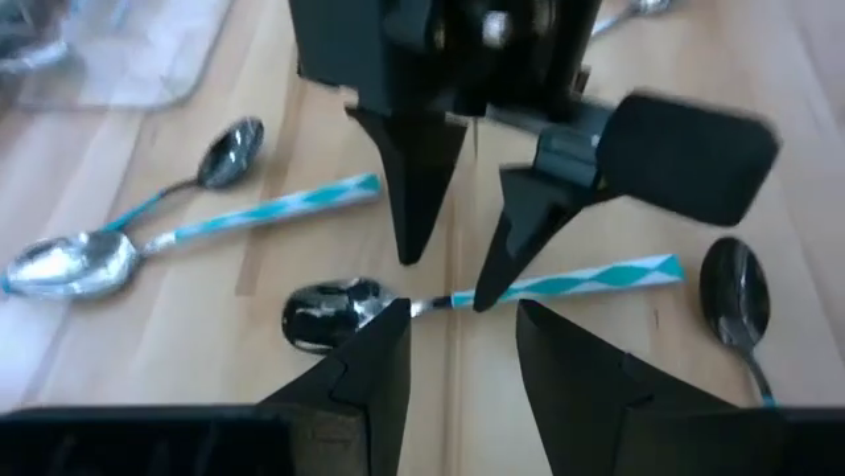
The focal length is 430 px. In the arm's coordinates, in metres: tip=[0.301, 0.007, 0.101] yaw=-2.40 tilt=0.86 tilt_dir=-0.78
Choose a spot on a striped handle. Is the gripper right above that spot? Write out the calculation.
Striped handle: pixel (652, 270)
Going straight down, the gripper lands at: (462, 393)
Offset right in the image ≈ 0.099 m
Offset up in the image ≈ 0.055 m
Image right, in the arm's axes = (cos(yaw), sin(yaw)) = (cos(-2.40), sin(-2.40)) = (-0.737, -0.675)
Image up, in the arm's axes = (-sin(yaw), cos(yaw)) = (0.675, -0.737)
Move = offset right * image right + offset up * image up = 0.099 * (-0.737, -0.675) + 0.055 * (0.675, -0.737) = (-0.036, -0.107) m
Goal = tip + move = (0.301, 0.007) + (-0.036, -0.107) = (0.265, -0.100) m
Distance to move = sqrt((-0.036)^2 + (-0.107)^2) = 0.113 m
Lined up (within 0.02 m)? 0.113 >= 0.02, so no
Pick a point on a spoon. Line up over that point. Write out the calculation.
Spoon: pixel (734, 291)
Going straight down, the gripper lands at: (462, 393)
Offset right in the image ≈ 0.134 m
Offset up in the image ≈ 0.041 m
Image right, in the arm's axes = (cos(yaw), sin(yaw)) = (cos(-2.40), sin(-2.40)) = (-0.737, -0.675)
Image up, in the arm's axes = (-sin(yaw), cos(yaw)) = (0.675, -0.737)
Move = offset right * image right + offset up * image up = 0.134 * (-0.737, -0.675) + 0.041 * (0.675, -0.737) = (-0.071, -0.121) m
Goal = tip + move = (0.301, 0.007) + (-0.071, -0.121) = (0.230, -0.114) m
Distance to move = sqrt((-0.071)^2 + (-0.121)^2) = 0.140 m
Lined up before moving (within 0.02 m)? 0.140 >= 0.02, so no
